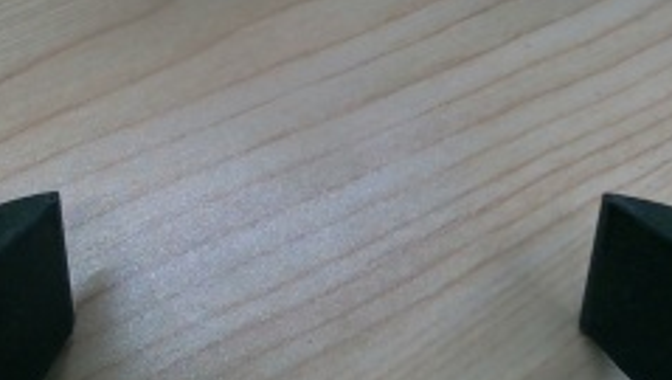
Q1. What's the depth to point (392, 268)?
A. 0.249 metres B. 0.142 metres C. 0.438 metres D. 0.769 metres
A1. B. 0.142 metres

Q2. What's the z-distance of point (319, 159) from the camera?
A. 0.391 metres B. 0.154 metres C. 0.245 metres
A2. B. 0.154 metres

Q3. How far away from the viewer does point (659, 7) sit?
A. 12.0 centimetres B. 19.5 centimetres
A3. B. 19.5 centimetres

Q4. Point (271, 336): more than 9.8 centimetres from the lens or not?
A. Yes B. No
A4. A. Yes

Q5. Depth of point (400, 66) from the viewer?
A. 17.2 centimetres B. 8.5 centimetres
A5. A. 17.2 centimetres

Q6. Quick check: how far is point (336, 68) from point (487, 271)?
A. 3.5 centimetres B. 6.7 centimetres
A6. B. 6.7 centimetres

